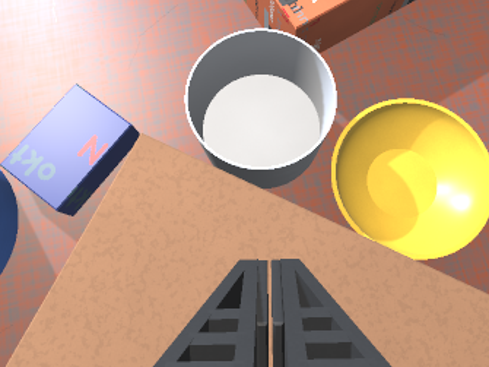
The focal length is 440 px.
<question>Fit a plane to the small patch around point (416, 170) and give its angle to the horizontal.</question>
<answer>About 0 degrees</answer>
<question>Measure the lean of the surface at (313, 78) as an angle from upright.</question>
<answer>About 1 degree</answer>
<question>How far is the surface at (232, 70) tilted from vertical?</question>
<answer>About 2 degrees</answer>
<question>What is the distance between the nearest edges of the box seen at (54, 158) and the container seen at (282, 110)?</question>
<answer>About 1.3 inches</answer>
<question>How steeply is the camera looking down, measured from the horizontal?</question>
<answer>About 78 degrees</answer>
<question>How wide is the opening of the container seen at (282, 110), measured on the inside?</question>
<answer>About 2.8 inches</answer>
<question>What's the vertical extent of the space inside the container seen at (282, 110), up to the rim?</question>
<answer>About 1.8 inches</answer>
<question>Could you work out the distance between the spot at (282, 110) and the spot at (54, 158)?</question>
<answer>About 5.0 inches</answer>
